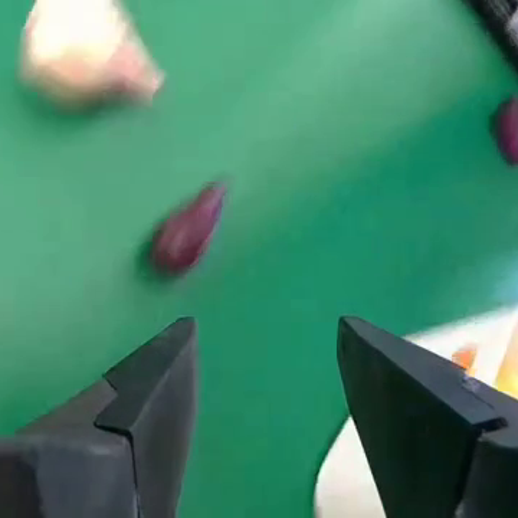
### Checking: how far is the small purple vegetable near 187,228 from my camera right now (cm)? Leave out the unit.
20.8

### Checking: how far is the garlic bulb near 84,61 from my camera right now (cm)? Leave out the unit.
19.6

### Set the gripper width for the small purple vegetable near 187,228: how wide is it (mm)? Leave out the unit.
23

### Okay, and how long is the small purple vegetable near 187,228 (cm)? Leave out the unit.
4.4

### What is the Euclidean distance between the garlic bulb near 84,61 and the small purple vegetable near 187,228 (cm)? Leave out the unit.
8.3

